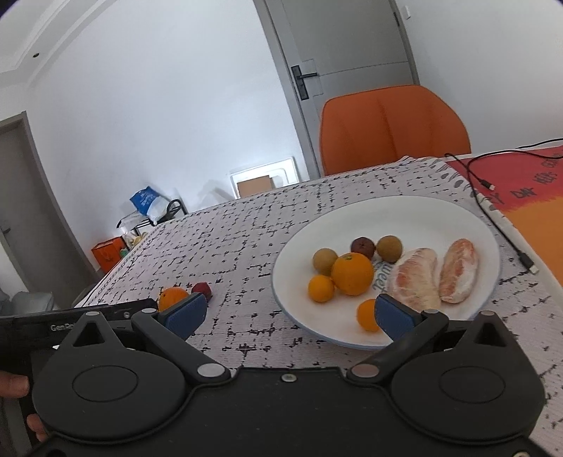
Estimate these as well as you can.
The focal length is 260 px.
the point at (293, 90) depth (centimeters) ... 147.8
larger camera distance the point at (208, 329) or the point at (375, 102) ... point at (375, 102)
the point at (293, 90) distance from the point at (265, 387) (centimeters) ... 169.9
